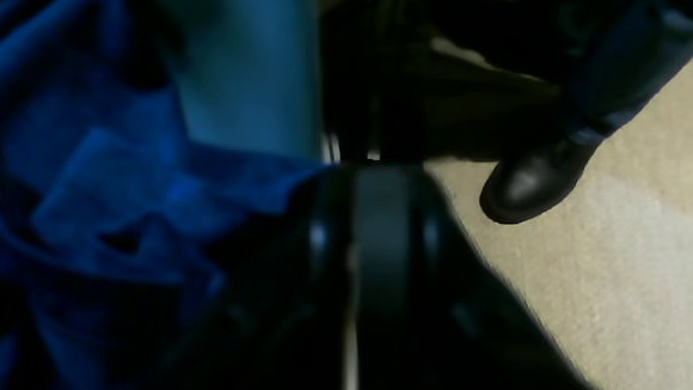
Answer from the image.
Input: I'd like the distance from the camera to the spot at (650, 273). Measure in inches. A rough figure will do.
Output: About 42 in
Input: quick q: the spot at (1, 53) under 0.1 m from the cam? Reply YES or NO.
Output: NO
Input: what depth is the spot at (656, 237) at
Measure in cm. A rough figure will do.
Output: About 110 cm
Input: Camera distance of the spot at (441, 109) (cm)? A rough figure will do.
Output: About 109 cm
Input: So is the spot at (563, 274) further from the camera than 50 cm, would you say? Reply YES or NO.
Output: YES
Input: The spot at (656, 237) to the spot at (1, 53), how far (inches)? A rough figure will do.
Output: About 43 in
